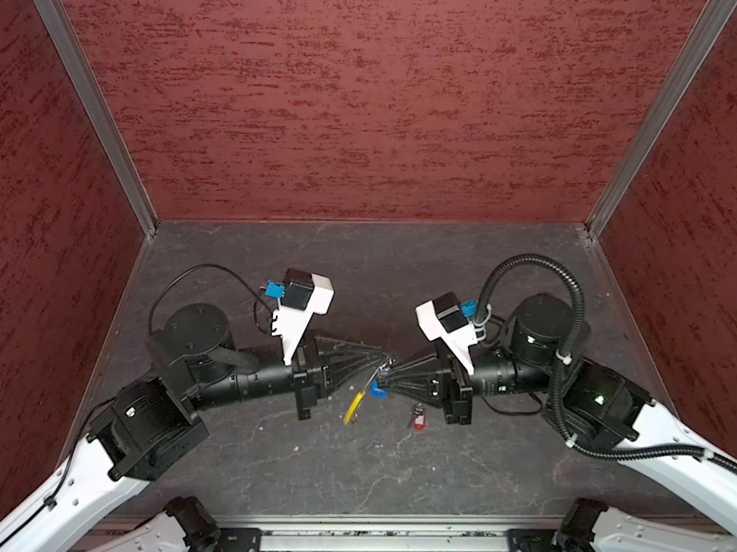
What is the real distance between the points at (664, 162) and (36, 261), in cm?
127.6
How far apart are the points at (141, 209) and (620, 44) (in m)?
1.15
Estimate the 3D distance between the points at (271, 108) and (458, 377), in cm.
73.8
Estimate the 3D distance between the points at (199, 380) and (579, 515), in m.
0.59
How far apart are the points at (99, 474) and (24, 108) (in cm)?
67.9
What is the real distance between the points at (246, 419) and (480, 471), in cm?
44.8
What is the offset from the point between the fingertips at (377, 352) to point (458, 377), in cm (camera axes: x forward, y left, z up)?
-0.7, -9.0, -2.7
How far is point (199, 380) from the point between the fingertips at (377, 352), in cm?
19.3
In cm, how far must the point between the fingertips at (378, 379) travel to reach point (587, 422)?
22.7
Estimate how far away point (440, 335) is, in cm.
49.7
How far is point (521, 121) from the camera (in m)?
1.03
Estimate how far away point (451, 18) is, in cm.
86.0
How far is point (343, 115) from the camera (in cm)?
101.5
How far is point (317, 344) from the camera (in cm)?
48.7
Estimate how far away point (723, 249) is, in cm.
84.9
